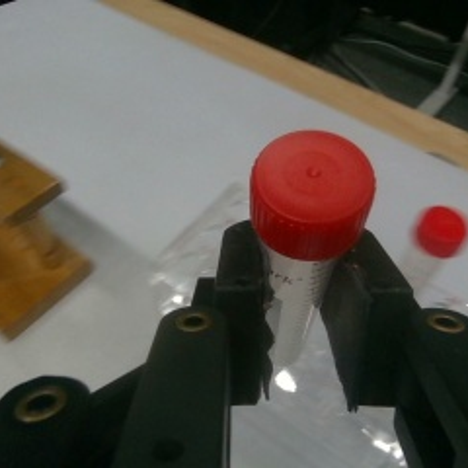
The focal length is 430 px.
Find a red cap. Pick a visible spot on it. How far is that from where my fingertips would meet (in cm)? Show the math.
Where the fingertips would meet: pixel (286, 258), depth ≈ 11.2 cm
Red cap: pixel (312, 174), depth ≈ 6.9 cm
Ahead = object depth − fingertip depth = 6.9 − 11.2 = -4.3 cm
Right of the fingertips ≈ 0.1 cm
Down from the fingertips ≈ -1.6 cm
Straight-line distance = √(ahead² + right² + down²) = √((-4.3)² + 0.1² + (-1.6)²) = 4.6 cm
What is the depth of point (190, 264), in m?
0.219
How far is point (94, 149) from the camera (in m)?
0.374
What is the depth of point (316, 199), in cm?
6.8
